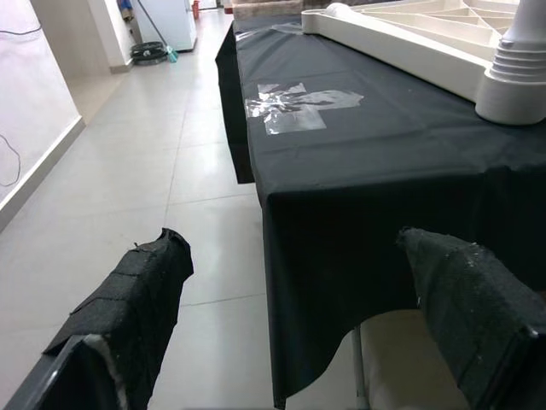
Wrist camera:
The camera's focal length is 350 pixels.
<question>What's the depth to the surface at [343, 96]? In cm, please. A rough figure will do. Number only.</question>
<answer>40</answer>
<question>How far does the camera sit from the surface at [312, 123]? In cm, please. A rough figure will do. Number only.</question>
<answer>34</answer>
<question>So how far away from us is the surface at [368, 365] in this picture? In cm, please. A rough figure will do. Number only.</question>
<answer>86</answer>
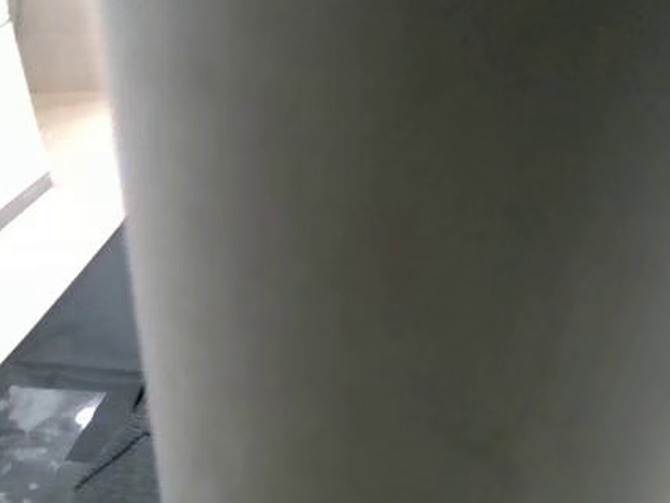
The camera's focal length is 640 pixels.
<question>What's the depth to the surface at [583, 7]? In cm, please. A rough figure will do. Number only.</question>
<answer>4</answer>
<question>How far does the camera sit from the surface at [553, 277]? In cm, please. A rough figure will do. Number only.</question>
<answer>5</answer>
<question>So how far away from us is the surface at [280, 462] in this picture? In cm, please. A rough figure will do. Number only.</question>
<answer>5</answer>
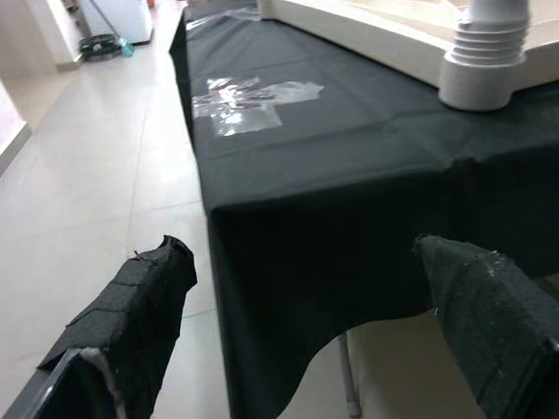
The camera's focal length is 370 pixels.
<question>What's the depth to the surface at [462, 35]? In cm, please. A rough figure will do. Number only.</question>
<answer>28</answer>
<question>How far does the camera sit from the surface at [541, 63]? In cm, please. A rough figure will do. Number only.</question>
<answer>29</answer>
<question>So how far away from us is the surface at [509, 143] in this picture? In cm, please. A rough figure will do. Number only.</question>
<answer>25</answer>
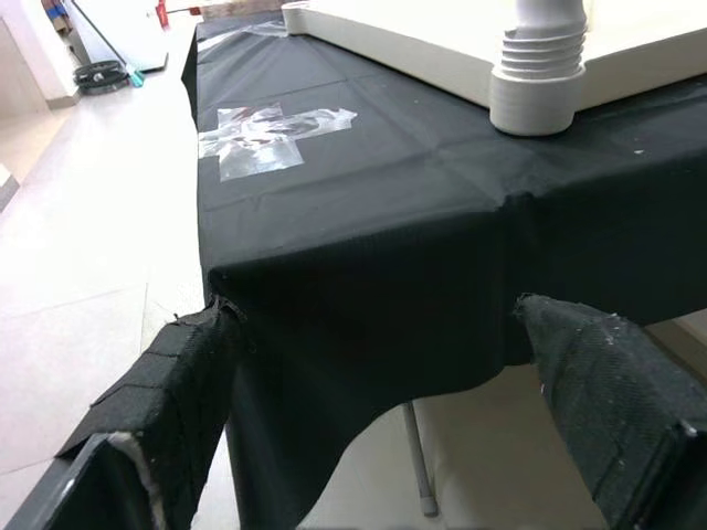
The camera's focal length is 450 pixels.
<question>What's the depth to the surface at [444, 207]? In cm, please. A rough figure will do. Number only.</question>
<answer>24</answer>
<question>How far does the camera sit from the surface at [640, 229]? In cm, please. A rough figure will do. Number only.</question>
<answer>25</answer>
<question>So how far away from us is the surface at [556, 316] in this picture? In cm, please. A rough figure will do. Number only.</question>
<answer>9</answer>
